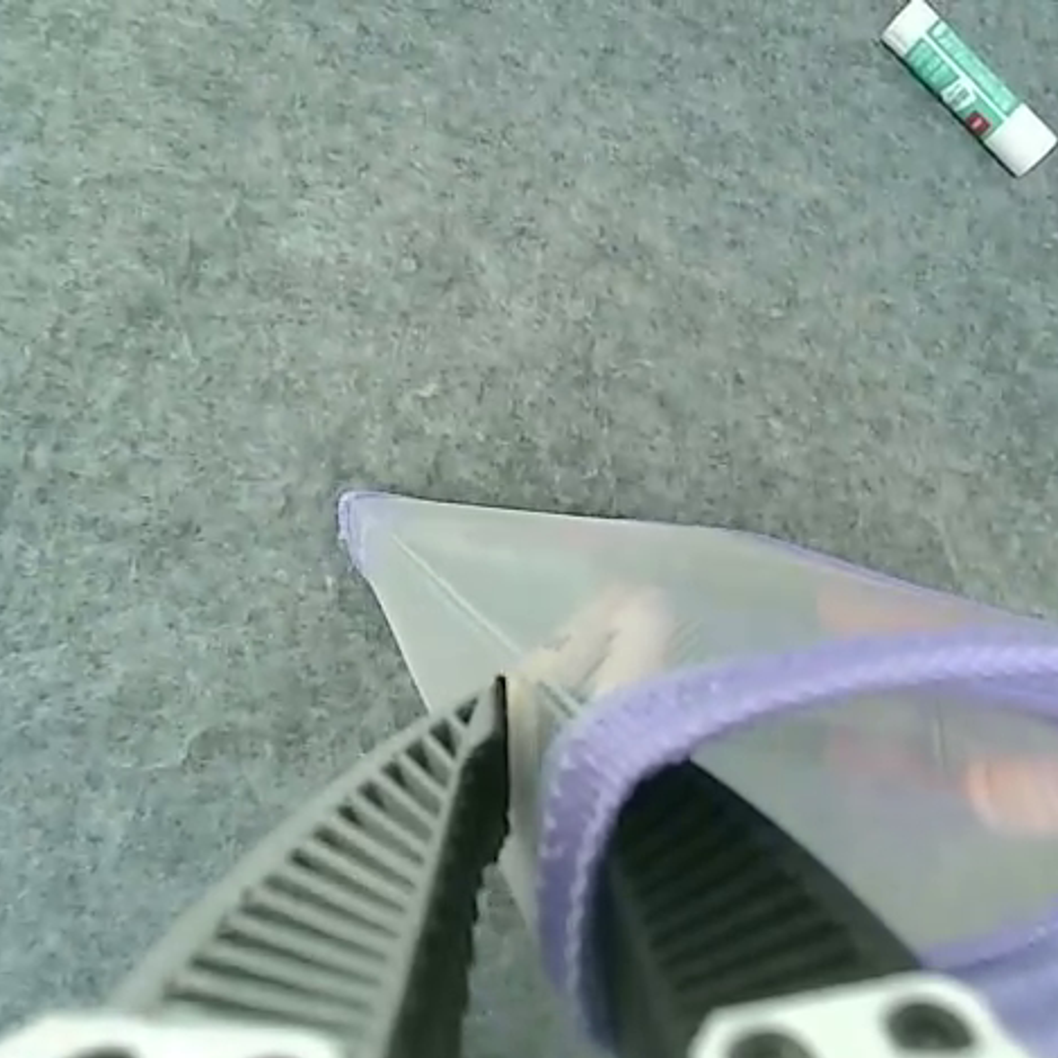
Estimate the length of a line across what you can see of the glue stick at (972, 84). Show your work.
Actual span: about 1.8 cm
Edge pixels: (948, 108), (988, 69)
Span in pixels = sqrt((988 - 948)^2 + (108 - 69)^2) = 56 px
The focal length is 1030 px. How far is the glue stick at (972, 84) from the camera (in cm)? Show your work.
Depth = focal length * actual span / span in pixels = 1030 * 1.8 / 56 = 33.1 cm
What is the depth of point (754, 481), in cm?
30.6
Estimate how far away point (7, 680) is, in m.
0.224
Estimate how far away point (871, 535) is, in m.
0.318
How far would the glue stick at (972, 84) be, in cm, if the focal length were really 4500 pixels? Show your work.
Depth = focal length * actual span / span in pixels = 4500 * 1.8 / 56 = 144.6 cm
